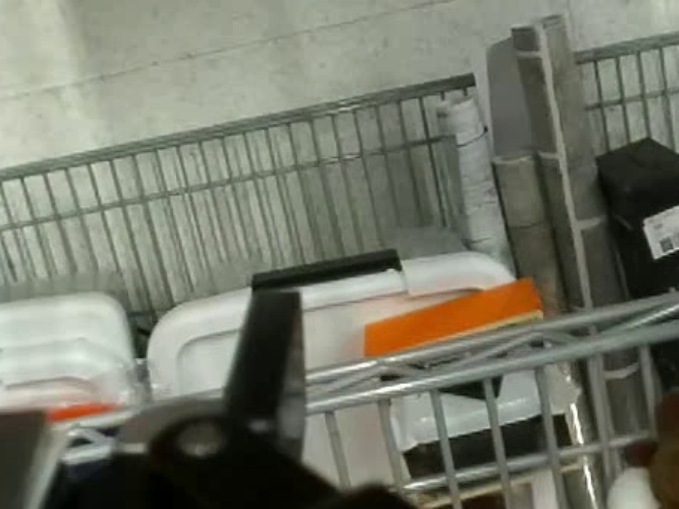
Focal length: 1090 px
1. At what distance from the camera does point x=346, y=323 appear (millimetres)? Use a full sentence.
Point x=346, y=323 sits 835 millimetres from the camera.
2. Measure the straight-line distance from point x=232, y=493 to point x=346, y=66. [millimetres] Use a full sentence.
Taking depth into account, point x=232, y=493 and point x=346, y=66 are 1004 millimetres apart.
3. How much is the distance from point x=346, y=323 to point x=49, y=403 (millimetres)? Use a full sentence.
The 3D distance between point x=346, y=323 and point x=49, y=403 comes to 228 millimetres.
